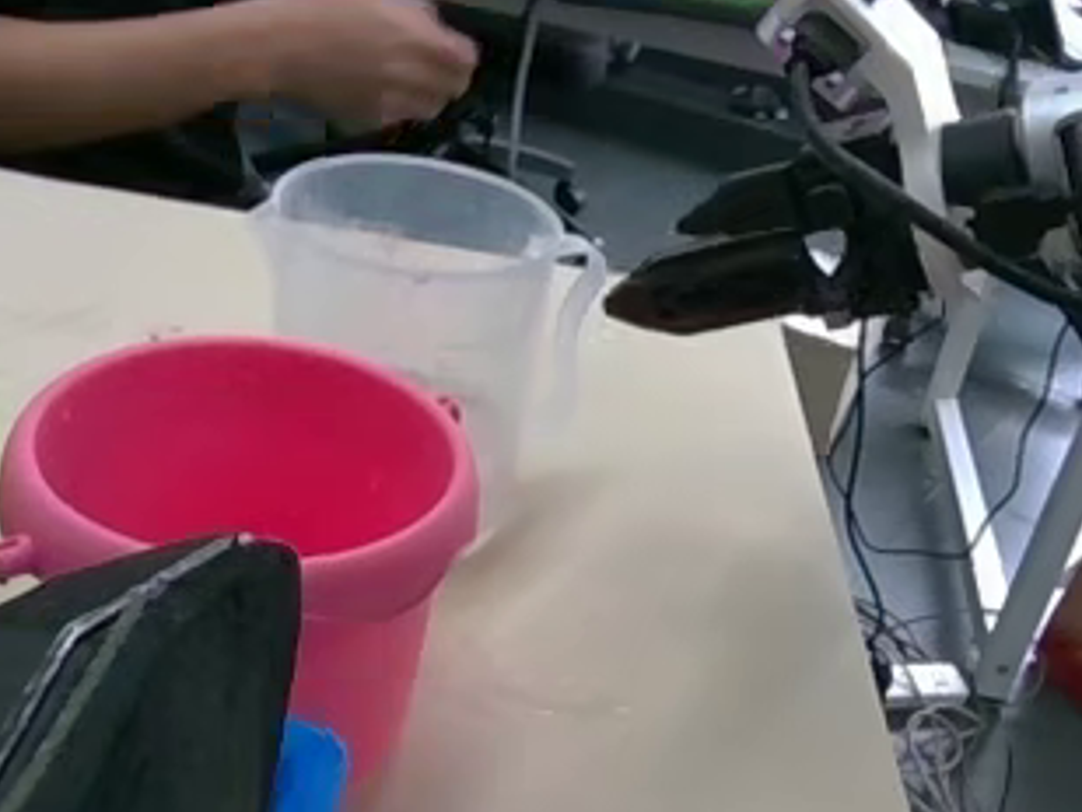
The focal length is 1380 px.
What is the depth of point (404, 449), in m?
0.357
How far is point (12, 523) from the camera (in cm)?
29.7
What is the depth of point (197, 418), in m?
0.361
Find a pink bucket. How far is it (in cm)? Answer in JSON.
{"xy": [292, 442], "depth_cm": 37.1}
